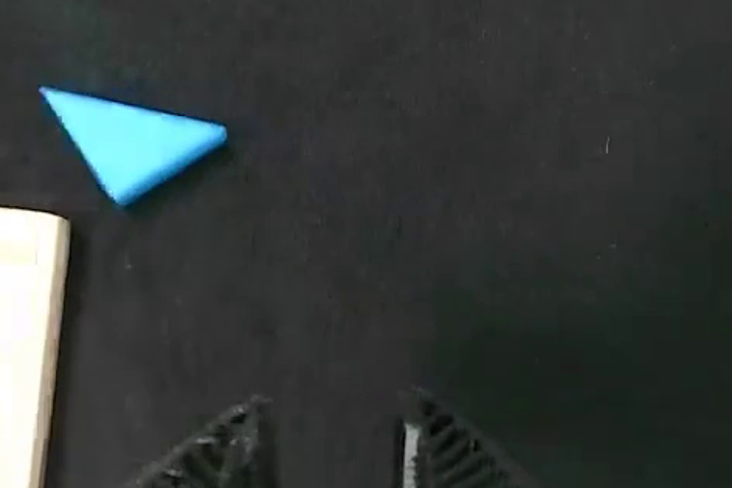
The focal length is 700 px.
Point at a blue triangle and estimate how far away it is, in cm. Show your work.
Location: (134, 137)
Endpoints: (114, 202), (135, 105)
Apparent span = √((135 − 114)² + (202 − 105)²) = 99 px
Physical span ≈ 2.6 cm
Depth = focal length × physical span / apparent span = 700 × 2.6 / 99 = 18.4 cm
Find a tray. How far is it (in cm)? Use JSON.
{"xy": [42, 402], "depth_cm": 18.3}
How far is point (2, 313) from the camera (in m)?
0.184
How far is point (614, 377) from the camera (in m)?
0.195
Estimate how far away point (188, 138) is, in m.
0.184
